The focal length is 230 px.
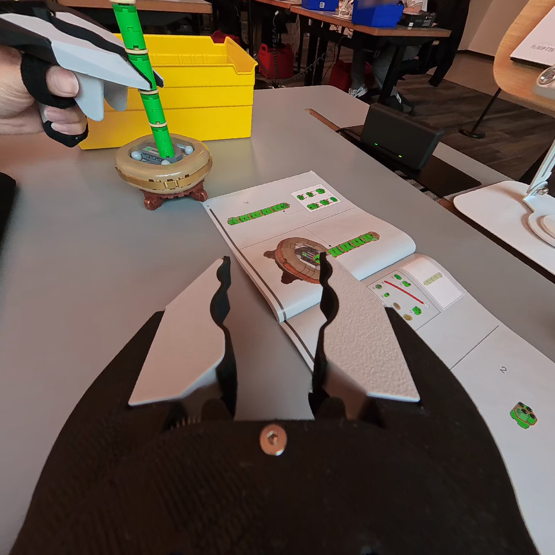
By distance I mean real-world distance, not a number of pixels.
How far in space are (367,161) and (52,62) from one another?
1.274ft

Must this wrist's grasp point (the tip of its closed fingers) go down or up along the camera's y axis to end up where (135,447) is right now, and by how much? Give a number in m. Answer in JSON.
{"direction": "down", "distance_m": 0.052}

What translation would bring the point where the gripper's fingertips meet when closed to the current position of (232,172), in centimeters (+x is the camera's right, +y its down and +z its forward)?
(-6.5, -14.2, 19.2)

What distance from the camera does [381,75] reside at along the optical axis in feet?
7.43

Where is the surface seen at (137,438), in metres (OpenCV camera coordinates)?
(-0.032, 0.037, 0.054)

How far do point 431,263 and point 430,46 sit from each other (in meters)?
3.10

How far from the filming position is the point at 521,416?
0.16 meters

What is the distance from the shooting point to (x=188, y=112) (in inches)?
14.05

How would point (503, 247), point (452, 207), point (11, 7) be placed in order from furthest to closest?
point (452, 207) > point (503, 247) > point (11, 7)

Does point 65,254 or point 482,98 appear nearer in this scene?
point 65,254

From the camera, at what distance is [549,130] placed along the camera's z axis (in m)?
2.64

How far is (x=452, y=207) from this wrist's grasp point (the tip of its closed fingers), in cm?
31.6

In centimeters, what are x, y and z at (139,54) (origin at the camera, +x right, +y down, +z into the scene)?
(-11.2, -18.0, 18.9)

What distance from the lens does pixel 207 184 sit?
0.32m

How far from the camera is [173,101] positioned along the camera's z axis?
1.114 feet

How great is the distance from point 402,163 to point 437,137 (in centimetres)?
5.9

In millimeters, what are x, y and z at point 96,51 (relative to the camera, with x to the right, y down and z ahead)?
(-141, -177, 182)

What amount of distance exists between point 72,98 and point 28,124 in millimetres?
73

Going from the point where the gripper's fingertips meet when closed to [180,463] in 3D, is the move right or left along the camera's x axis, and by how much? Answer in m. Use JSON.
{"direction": "left", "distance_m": 0.018}

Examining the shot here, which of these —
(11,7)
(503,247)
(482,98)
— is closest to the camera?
(11,7)

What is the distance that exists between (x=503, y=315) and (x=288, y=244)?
212 mm

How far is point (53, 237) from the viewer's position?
0.24 m

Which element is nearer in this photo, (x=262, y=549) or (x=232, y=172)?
(x=262, y=549)

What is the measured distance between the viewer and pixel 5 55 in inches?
7.57

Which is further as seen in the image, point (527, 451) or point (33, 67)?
point (33, 67)

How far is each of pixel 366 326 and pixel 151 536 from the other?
2.91 inches

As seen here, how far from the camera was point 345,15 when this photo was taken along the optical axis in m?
1.85
